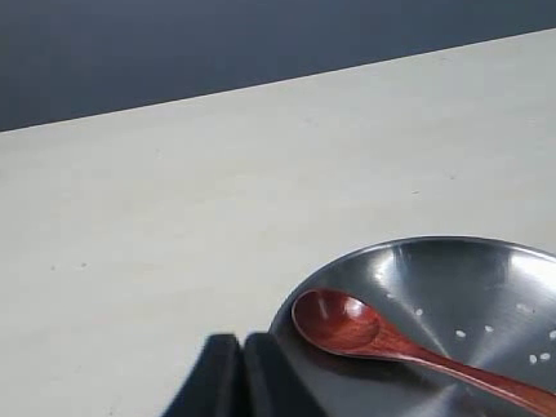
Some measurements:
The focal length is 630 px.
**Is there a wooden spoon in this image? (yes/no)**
Yes.

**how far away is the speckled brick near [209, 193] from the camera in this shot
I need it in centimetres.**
Not found.

